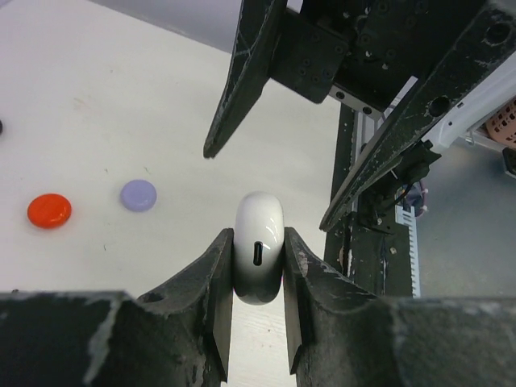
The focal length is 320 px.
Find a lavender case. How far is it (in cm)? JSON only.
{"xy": [138, 195], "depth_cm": 45.2}
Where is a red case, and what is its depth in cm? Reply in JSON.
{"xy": [49, 210], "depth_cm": 40.6}
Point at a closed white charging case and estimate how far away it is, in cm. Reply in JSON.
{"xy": [258, 248], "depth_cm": 11.6}
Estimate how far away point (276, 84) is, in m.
0.696
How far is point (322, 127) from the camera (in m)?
0.661
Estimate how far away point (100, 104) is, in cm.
53.9
